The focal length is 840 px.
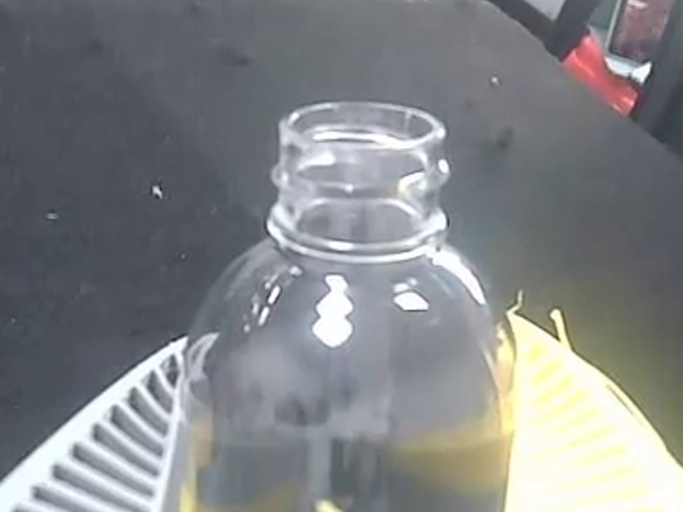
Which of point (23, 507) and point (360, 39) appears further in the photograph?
point (360, 39)

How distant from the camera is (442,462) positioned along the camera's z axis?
94 mm

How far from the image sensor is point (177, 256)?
311 millimetres

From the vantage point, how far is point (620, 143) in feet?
1.595

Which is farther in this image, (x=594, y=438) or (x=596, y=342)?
(x=596, y=342)

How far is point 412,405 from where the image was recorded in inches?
3.71

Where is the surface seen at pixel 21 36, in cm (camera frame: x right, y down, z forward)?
(-15.0, -10.3, 39.1)

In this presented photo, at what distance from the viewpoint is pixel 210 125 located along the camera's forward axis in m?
0.381

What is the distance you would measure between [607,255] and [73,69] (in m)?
0.262

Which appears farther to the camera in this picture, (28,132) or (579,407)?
(28,132)

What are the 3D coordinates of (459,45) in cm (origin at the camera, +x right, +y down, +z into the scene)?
(7.4, -13.2, 52.2)

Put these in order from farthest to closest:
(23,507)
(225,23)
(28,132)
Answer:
(225,23) > (28,132) > (23,507)

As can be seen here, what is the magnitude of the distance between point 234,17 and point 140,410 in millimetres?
392

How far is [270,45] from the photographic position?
0.451m

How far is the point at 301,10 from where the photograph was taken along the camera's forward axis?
1.628 feet

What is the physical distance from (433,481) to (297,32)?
409 mm

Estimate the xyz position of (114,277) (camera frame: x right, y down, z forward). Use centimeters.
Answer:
(-7.9, 0.7, 29.4)

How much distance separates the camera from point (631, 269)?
0.391 metres

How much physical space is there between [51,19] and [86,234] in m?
0.159

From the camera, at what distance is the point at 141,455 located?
0.322 ft

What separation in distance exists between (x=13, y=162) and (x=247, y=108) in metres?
0.116

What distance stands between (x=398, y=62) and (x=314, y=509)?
1.354 ft

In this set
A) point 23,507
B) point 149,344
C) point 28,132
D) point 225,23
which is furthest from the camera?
point 225,23
